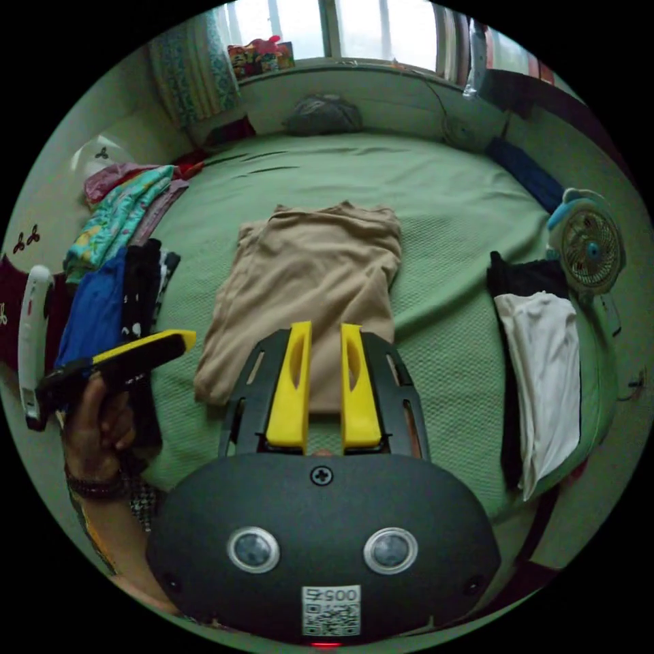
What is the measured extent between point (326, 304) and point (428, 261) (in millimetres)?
212

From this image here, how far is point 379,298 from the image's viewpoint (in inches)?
9.41

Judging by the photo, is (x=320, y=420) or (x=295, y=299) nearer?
(x=320, y=420)

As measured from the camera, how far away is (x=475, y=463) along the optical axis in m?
0.177

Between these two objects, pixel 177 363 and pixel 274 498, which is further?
pixel 177 363

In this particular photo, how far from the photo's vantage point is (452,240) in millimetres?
313

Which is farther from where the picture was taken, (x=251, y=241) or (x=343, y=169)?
(x=343, y=169)

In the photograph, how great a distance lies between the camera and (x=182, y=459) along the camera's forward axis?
21.0 cm

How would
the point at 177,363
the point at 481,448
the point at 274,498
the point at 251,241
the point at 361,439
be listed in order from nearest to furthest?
the point at 274,498, the point at 361,439, the point at 481,448, the point at 177,363, the point at 251,241

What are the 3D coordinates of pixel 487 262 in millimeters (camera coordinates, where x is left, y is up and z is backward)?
(-287, 124, -261)

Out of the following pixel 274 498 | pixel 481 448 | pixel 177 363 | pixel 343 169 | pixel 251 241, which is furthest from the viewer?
pixel 343 169

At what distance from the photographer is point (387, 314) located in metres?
0.237

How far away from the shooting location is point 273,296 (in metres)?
0.263

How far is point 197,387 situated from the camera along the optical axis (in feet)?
0.687

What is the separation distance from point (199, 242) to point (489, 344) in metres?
0.609

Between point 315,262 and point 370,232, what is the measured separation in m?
0.115

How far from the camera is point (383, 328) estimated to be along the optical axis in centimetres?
23.5

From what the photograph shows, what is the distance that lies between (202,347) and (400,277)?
337 mm

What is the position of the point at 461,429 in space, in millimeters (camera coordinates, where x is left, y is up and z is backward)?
(-181, -133, -201)

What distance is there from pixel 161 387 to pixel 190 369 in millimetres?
80

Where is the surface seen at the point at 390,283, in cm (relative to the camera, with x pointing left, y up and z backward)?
(-9.7, 7.6, -28.5)

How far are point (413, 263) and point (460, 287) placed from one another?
9.2 cm

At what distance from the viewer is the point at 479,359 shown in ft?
0.742
